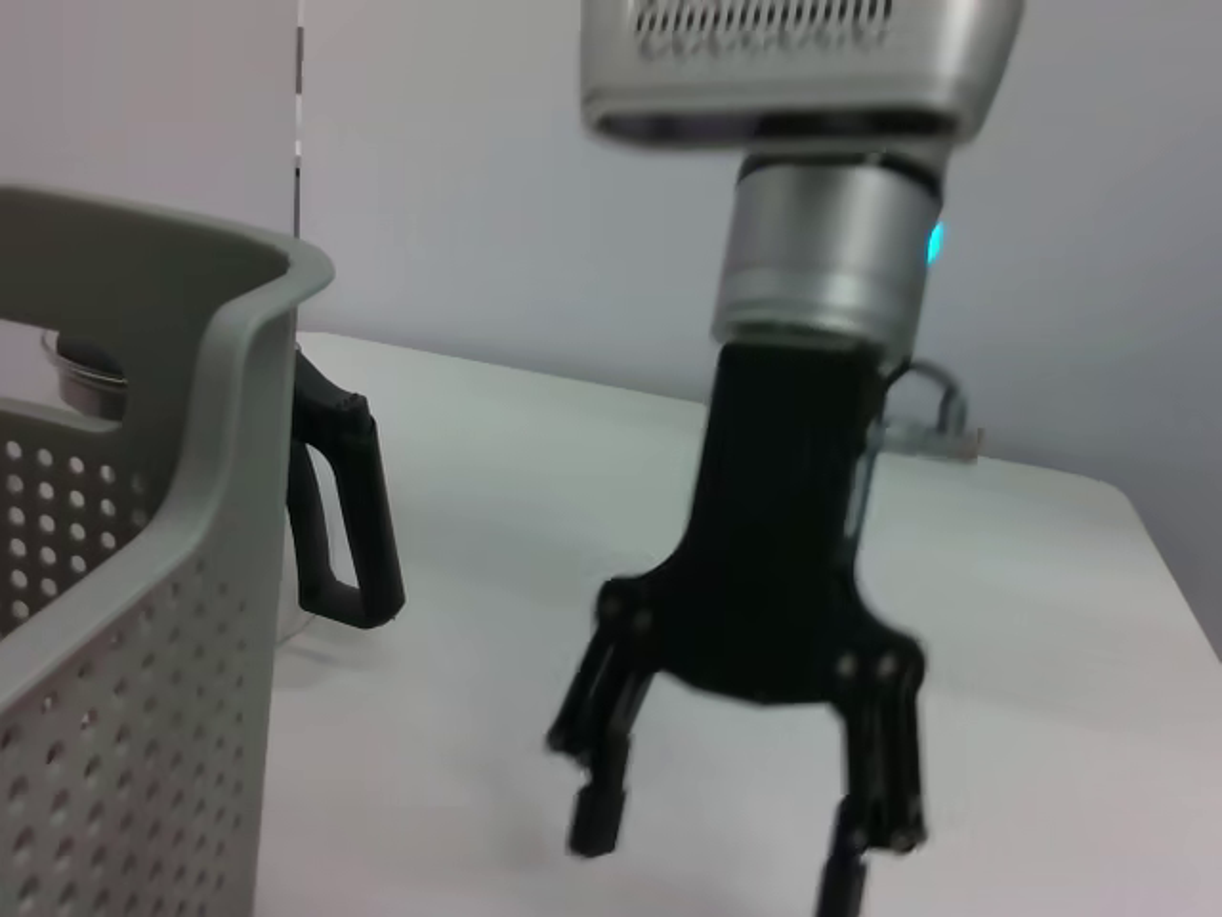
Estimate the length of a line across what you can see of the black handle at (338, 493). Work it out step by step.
Real span ≈ 9.8 cm
Endpoints: (324, 378), (356, 628)
Apparent span = sqrt((356 - 324)^2 + (628 - 378)^2) = 252 px
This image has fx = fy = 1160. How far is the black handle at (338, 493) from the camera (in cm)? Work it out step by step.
Distance from the camera = focal length * real span / apparent span = 1160 * 9.8 / 252 = 45.1 cm
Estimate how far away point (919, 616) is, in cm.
56.6
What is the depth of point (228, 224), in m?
0.29
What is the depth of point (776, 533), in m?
0.29
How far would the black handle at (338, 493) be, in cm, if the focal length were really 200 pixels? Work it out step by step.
Distance from the camera = focal length * real span / apparent span = 200 * 9.8 / 252 = 7.8 cm
